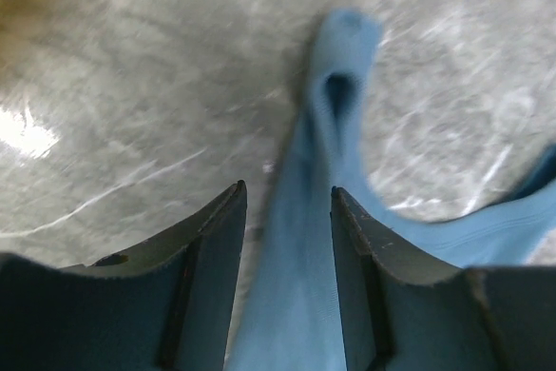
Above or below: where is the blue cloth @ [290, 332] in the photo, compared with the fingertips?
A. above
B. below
B
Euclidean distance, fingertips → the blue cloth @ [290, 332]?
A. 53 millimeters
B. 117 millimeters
B
